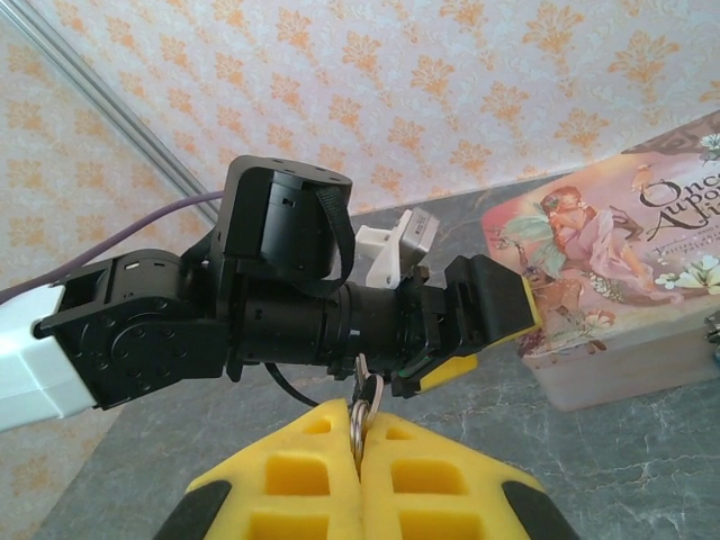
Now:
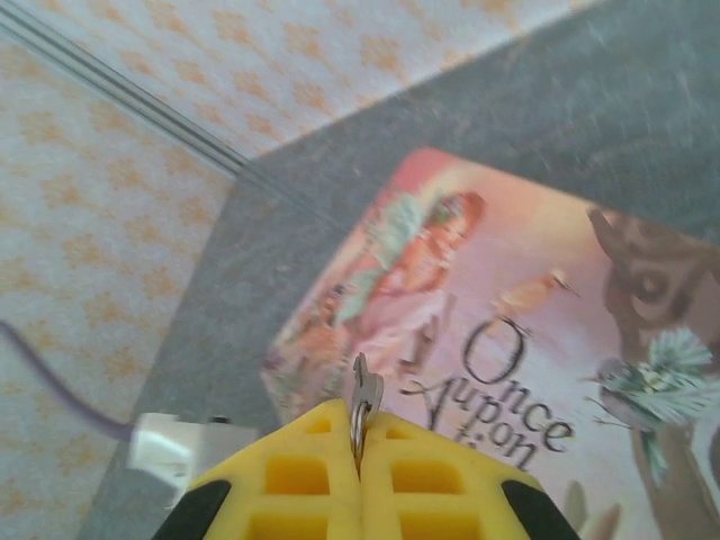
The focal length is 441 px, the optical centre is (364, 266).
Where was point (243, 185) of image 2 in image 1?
hidden
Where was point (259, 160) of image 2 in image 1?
hidden
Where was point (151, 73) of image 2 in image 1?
[195, 153]
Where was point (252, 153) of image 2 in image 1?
hidden
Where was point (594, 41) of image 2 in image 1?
hidden
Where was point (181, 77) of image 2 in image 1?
[220, 161]
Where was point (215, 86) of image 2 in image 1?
hidden
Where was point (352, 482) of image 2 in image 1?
on the gripper
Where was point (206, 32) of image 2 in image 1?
[258, 136]
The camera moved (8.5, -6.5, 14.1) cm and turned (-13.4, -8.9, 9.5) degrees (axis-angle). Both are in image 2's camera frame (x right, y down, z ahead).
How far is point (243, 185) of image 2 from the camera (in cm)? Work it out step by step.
Match in image 1: hidden, so can't triangulate
Depth ~ 74.7 cm
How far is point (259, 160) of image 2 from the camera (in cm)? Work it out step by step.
Match in image 1: hidden, so can't triangulate
Depth ~ 74.4 cm
